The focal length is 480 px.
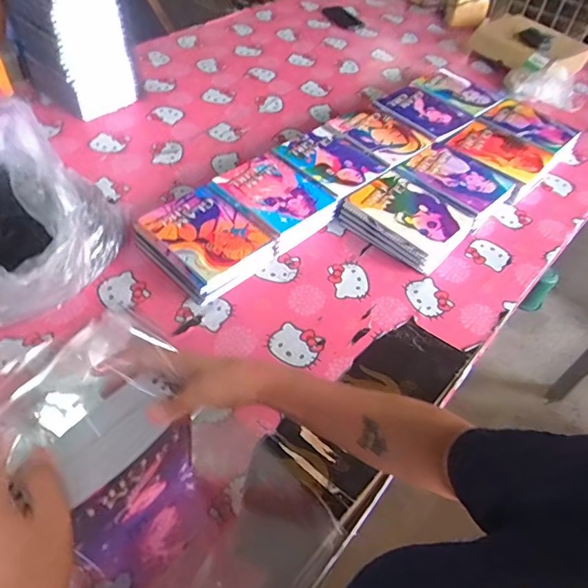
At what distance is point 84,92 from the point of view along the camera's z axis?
3.550 feet

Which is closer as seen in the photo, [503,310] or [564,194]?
[503,310]

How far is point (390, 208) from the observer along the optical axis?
0.94 meters

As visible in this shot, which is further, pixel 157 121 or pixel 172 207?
pixel 157 121

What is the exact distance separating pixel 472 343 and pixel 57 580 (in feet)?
2.17

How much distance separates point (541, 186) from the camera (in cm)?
113.7

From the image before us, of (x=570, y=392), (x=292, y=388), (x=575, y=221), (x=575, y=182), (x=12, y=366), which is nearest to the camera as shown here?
(x=292, y=388)

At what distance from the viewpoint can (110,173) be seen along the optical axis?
1.01 m

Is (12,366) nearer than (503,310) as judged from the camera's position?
Yes

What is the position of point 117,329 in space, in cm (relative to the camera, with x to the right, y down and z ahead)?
(-27.7, 5.6, 75.6)

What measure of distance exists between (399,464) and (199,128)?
94.1cm

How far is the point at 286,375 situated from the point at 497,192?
2.495ft

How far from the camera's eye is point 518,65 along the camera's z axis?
1.50 meters

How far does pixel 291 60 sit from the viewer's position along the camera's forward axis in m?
1.44

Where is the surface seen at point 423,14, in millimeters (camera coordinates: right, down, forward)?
(476, -1026, 1766)

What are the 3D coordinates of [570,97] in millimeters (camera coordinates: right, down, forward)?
(850, -604, 1477)

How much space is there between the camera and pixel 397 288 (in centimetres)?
86.0

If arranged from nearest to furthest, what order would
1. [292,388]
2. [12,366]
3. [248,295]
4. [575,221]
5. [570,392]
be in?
[292,388] → [12,366] → [248,295] → [575,221] → [570,392]

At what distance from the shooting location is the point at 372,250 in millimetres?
917

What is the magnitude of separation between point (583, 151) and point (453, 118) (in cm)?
38.5

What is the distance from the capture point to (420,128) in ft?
3.76

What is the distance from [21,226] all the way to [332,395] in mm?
520

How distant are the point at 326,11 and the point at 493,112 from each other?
0.79 m
